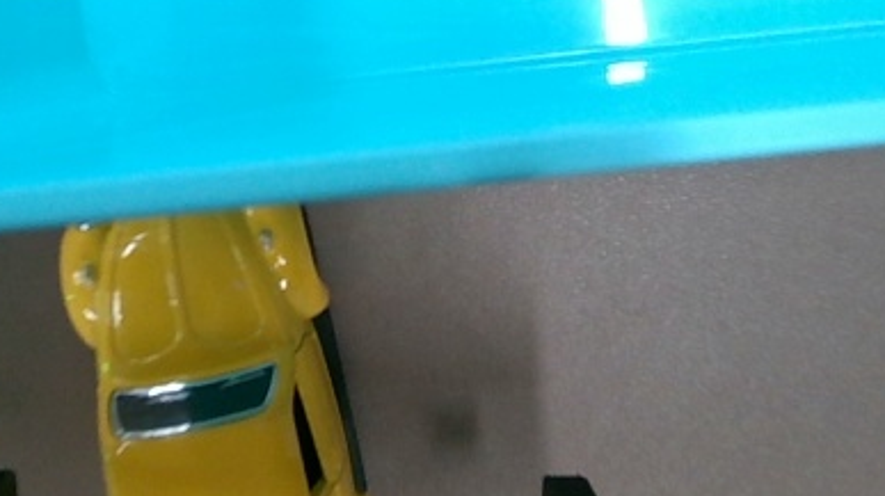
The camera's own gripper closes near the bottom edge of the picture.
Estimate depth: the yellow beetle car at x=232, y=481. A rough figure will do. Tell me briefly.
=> It's roughly 14 centimeters from the lens.
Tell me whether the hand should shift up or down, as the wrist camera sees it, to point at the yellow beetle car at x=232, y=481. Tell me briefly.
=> Up, toward the yellow beetle car at x=232, y=481.
